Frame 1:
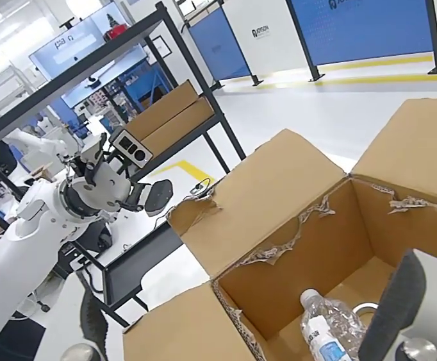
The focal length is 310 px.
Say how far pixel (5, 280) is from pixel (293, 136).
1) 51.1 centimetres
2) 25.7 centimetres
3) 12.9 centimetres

1

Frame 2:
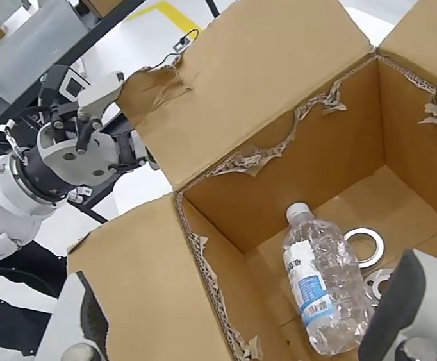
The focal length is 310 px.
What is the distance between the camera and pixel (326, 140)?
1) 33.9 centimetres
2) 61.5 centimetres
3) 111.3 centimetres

1

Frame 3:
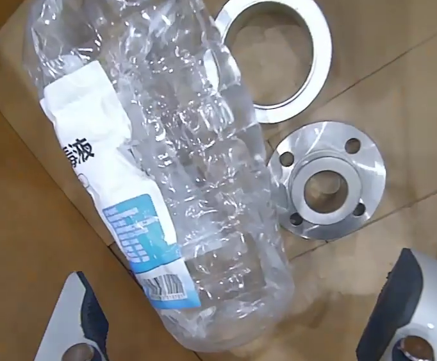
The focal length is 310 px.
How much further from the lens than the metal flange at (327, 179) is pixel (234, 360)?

3.3 centimetres

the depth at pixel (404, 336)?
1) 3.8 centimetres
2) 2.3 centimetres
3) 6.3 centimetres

3

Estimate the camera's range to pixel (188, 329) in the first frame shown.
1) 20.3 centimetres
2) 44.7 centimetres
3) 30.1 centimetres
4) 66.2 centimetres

3

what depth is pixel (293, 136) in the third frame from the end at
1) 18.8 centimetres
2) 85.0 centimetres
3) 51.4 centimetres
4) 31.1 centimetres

3

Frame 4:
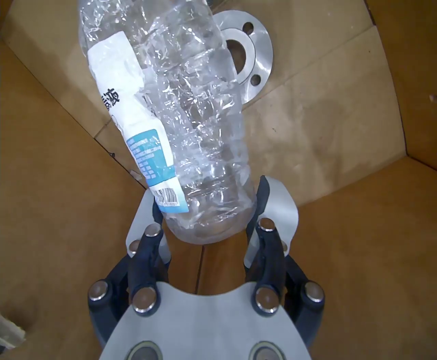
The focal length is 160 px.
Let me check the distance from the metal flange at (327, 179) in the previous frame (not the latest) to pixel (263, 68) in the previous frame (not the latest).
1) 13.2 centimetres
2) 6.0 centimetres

2

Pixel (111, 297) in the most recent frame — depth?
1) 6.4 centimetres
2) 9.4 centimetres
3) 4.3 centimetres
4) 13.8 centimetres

1

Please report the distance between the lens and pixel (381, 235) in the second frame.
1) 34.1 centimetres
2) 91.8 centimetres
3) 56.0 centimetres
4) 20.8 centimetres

1

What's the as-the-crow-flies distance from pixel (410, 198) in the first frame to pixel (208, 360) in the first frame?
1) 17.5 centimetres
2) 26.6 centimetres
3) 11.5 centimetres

2

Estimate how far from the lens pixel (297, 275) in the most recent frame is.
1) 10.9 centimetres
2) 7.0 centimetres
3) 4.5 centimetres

2

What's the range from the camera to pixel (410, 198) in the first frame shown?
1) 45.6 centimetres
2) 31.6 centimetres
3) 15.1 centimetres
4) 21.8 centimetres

2

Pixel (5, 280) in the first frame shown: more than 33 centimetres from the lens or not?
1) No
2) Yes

2

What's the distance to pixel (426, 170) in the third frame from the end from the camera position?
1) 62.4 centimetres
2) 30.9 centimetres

2

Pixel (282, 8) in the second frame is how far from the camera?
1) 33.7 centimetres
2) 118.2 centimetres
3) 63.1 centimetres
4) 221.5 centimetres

1

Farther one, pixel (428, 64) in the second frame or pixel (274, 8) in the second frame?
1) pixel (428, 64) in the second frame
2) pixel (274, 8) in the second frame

2

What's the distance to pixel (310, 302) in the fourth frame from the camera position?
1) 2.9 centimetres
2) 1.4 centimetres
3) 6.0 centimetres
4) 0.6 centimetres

3

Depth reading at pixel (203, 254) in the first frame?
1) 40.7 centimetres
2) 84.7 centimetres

1

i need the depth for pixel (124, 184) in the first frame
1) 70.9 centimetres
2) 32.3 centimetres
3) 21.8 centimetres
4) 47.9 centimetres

4

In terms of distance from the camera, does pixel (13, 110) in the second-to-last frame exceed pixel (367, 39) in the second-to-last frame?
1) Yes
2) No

1

